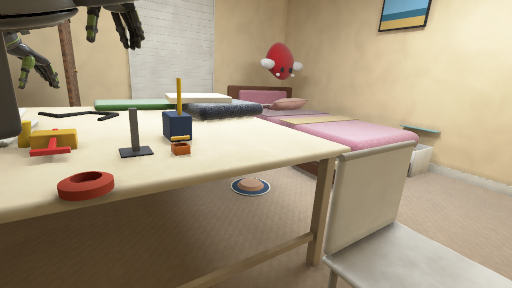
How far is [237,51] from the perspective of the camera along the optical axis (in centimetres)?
453.9

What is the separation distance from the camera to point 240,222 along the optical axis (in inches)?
68.65

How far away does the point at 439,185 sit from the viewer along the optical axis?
2.614 m

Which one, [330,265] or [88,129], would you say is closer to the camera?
[330,265]

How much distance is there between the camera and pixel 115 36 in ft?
11.334

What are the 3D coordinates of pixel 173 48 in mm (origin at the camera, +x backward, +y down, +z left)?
(-3847, -1529, 1321)

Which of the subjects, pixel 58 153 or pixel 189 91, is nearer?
pixel 58 153

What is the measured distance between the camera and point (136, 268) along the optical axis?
50.69 inches

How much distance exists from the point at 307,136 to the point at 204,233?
0.933 m

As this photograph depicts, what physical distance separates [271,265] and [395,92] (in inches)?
118.53

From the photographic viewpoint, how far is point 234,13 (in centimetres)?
431.8

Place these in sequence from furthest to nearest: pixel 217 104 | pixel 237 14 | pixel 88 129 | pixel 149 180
1. pixel 237 14
2. pixel 217 104
3. pixel 88 129
4. pixel 149 180

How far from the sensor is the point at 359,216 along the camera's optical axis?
842mm

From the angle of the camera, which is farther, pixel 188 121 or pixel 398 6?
pixel 398 6

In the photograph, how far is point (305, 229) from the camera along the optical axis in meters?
1.709

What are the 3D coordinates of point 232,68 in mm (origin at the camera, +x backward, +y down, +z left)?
(-4573, -1436, 447)

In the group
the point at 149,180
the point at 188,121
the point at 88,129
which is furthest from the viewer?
the point at 88,129

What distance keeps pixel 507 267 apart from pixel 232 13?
462.2 cm

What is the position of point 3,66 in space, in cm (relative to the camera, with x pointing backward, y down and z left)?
(-25.5, -8.2, 26.7)

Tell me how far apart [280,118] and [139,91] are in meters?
2.257

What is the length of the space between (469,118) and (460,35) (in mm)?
927

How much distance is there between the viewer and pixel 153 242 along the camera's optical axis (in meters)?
1.489

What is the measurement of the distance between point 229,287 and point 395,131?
8.292ft
